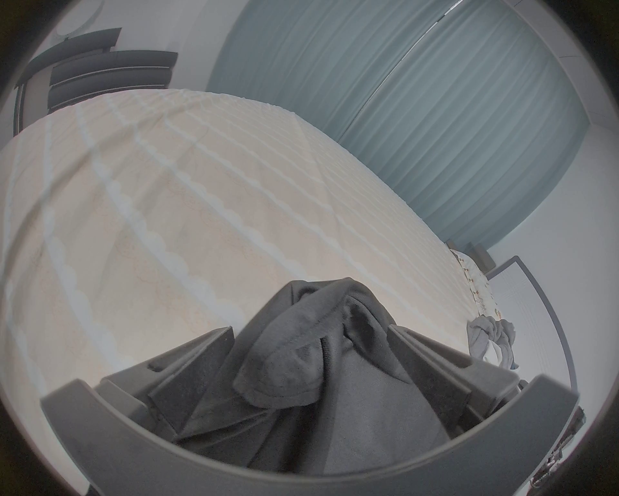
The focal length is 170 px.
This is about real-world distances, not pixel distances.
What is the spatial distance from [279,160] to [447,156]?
1.381m

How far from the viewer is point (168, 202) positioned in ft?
0.431

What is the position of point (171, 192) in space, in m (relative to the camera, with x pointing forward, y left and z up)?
(0.138, 0.143, 0.057)

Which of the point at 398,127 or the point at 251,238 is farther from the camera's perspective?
the point at 398,127

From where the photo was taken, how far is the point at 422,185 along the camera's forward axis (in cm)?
114.2

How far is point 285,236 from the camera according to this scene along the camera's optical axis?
19.3 centimetres

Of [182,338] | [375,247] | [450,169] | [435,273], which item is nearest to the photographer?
[182,338]

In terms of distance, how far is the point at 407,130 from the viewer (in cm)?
97.3

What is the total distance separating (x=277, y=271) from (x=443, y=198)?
5.077 feet

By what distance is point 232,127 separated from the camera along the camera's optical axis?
12.09 inches

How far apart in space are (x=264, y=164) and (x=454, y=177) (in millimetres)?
1479

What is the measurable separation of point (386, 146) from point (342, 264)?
131.3cm

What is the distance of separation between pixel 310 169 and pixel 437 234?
1.490m

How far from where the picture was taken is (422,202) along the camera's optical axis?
121.2 centimetres

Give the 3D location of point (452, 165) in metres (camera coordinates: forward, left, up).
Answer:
(0.961, -1.104, 0.632)

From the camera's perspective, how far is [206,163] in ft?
0.632

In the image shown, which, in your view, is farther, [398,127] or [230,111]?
[398,127]

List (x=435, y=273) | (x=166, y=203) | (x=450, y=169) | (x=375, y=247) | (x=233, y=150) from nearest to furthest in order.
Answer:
(x=166, y=203) → (x=233, y=150) → (x=375, y=247) → (x=435, y=273) → (x=450, y=169)

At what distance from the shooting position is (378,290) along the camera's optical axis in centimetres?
22.9

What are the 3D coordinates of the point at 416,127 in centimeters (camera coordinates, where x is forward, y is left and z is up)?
(93.5, -79.4, 88.3)

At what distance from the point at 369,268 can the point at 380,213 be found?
273 mm

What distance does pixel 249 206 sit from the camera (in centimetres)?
19.0

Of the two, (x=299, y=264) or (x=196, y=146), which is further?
(x=196, y=146)
